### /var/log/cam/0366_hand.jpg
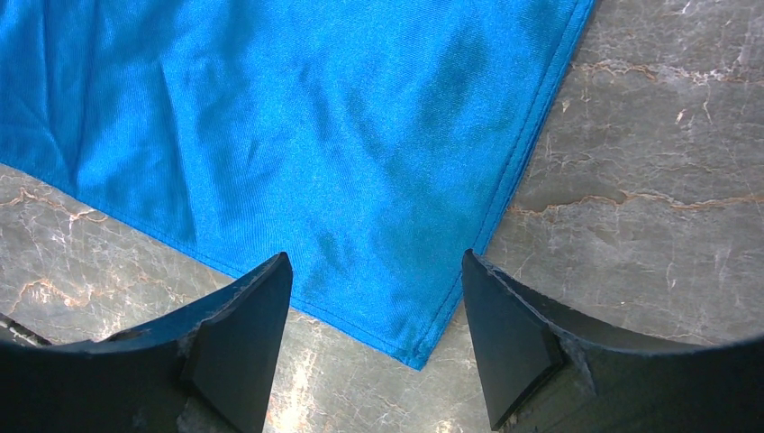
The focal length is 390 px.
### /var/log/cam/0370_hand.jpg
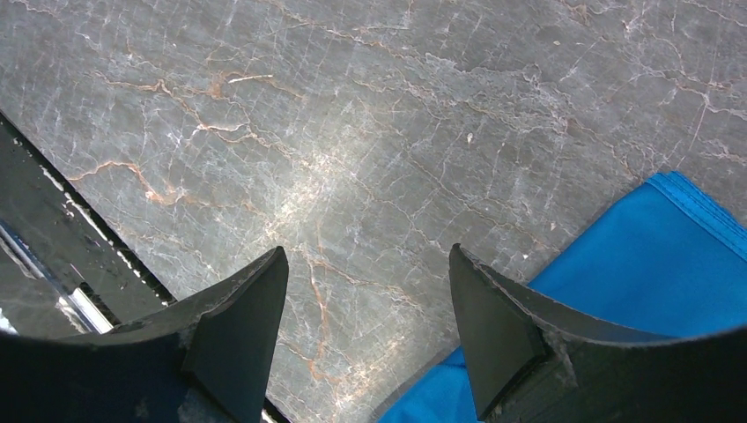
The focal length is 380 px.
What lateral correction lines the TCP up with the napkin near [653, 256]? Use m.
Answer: 0.154 right
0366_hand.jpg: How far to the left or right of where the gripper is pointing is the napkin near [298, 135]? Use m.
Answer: 0.039 left
